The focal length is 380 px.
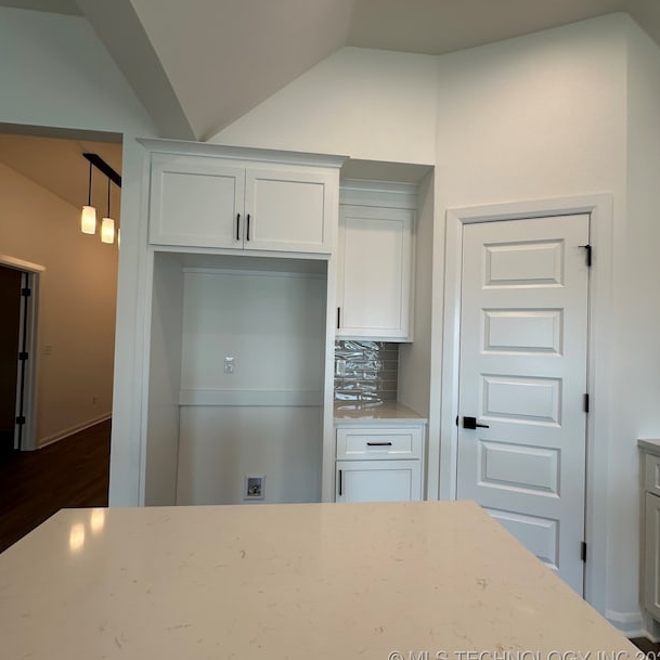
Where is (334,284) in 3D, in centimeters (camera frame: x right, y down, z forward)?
(3, -25, 209)

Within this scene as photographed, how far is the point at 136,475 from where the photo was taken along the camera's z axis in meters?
1.94

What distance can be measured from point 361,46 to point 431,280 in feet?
4.48

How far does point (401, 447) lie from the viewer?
215 centimetres

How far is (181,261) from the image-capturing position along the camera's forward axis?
2336 millimetres

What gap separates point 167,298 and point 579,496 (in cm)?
240

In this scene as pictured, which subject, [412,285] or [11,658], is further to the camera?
[412,285]

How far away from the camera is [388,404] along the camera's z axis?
101 inches

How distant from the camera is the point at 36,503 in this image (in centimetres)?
307

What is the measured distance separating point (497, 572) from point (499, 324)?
1.51 meters

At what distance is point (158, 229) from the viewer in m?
1.97

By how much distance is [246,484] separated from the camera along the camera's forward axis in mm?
2475

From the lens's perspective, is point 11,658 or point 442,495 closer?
point 11,658

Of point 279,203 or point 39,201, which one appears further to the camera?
point 39,201

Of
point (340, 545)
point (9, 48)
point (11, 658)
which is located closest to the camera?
point (11, 658)

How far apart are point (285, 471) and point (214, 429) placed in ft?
1.77

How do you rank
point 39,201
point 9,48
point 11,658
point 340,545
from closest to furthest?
point 11,658 → point 340,545 → point 9,48 → point 39,201

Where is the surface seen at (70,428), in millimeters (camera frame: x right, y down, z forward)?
(-3482, 1328, 5209)

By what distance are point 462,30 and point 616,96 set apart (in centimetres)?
85

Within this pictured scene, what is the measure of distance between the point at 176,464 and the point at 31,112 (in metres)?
2.05

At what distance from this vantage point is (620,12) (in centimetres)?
188

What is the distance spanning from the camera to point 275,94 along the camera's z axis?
2.09m

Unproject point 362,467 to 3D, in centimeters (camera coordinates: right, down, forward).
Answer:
(18, 77, 213)
